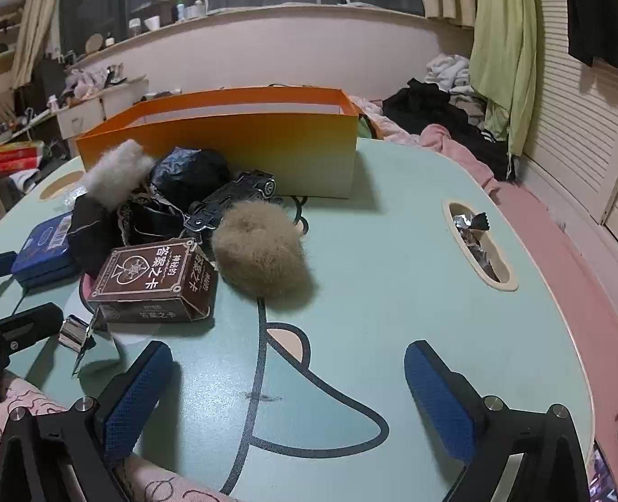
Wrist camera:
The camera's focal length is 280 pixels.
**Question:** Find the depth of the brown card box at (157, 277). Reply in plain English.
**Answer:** Its depth is about 115 millimeters.

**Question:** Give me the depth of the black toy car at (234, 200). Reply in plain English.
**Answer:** 162 millimeters, roughly.

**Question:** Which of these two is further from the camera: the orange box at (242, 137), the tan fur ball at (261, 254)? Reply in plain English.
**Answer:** Looks like the orange box.

